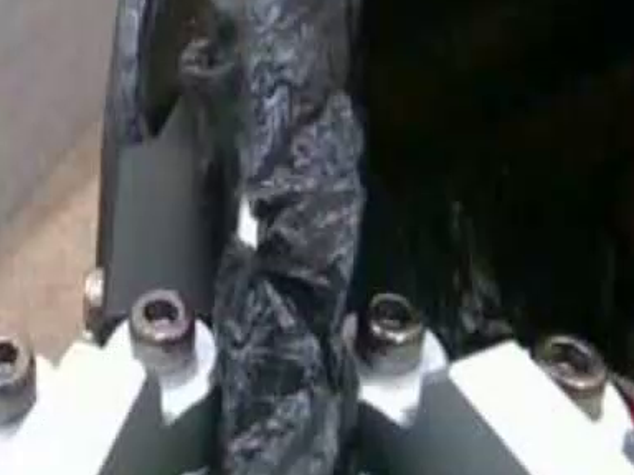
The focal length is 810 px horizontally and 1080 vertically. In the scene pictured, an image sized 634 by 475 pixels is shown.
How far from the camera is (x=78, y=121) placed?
0.648 metres

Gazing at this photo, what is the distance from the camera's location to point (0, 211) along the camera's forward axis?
58.9 cm

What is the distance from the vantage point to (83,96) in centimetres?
64.2

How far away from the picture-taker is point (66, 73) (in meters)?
0.604

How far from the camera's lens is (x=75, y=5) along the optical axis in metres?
0.580

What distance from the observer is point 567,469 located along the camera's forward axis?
0.270ft

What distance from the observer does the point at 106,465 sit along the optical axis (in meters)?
0.079

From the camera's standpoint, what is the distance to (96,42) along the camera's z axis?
0.626m

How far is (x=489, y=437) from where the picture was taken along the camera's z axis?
0.087m
